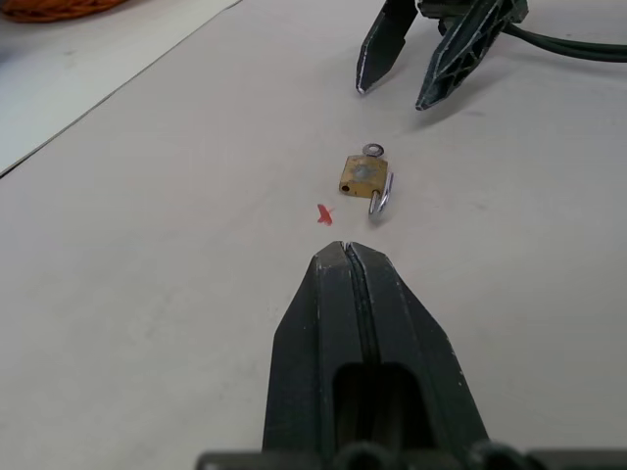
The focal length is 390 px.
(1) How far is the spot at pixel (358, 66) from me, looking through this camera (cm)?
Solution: About 25.6 centimetres.
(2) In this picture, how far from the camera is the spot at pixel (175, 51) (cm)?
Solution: About 33.7 centimetres.
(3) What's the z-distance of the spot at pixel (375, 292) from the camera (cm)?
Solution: About 7.1 centimetres.
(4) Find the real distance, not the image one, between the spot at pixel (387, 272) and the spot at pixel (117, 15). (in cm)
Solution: About 47.8 centimetres.
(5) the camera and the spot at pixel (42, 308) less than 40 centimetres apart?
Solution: Yes.
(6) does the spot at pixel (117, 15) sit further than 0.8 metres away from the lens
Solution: No.
